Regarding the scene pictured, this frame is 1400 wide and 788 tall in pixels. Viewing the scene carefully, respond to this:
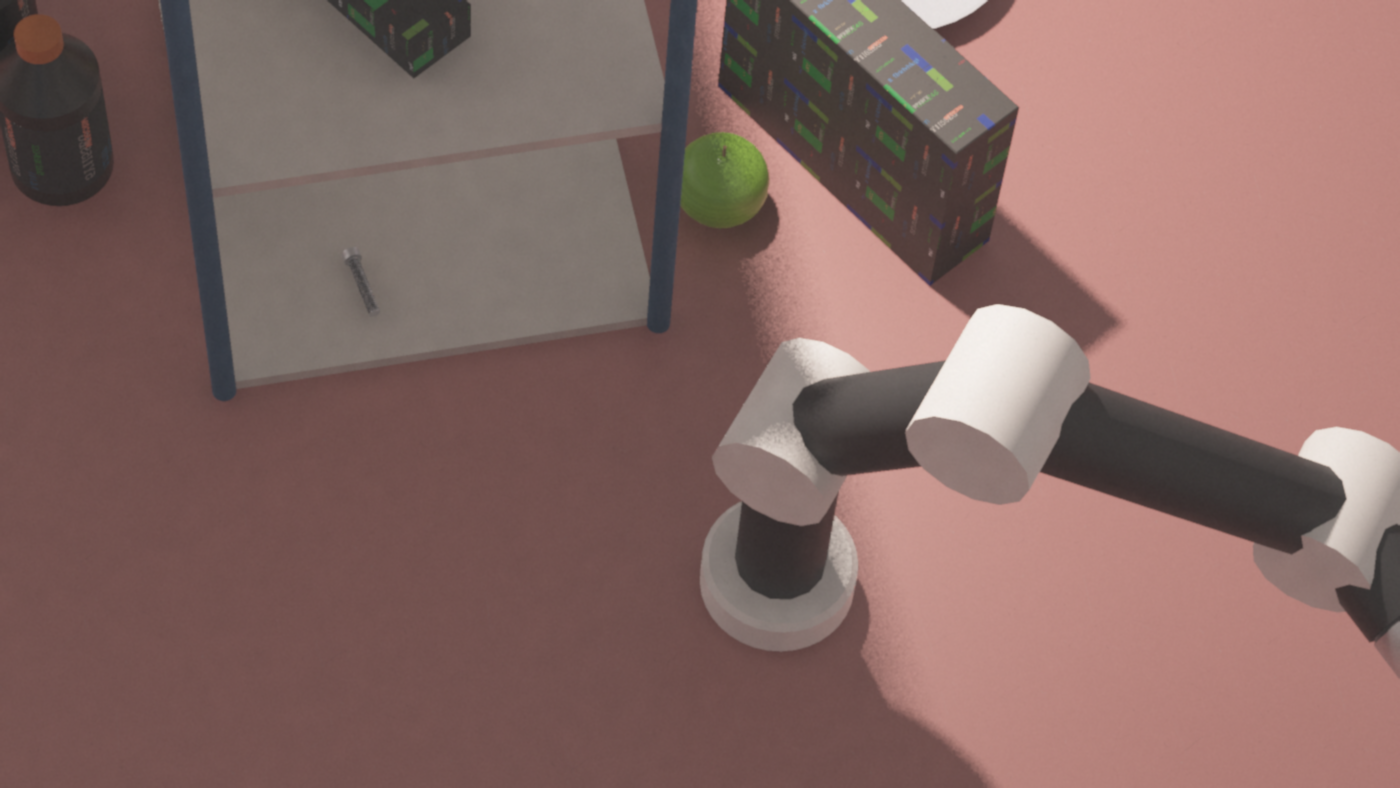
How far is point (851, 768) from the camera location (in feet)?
7.22

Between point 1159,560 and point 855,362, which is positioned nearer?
point 855,362

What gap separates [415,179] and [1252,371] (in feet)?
1.89

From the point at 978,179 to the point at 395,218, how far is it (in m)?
0.39

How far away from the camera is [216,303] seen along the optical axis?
220.7cm

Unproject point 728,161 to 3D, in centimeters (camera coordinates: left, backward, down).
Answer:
(-1.9, -235.5, -15.5)

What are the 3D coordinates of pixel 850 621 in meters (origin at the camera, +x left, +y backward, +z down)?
(-0.096, -2.254, 0.145)

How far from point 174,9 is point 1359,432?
2.425ft

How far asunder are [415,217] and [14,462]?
0.32 meters

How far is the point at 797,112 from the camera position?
7.825 feet

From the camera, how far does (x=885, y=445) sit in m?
2.00

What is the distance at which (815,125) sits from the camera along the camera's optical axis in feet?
7.79

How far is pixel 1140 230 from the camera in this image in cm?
241.6

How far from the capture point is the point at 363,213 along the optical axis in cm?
237.9

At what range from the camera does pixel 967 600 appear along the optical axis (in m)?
2.27

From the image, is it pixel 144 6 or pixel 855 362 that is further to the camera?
pixel 144 6

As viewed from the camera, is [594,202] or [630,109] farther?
[594,202]
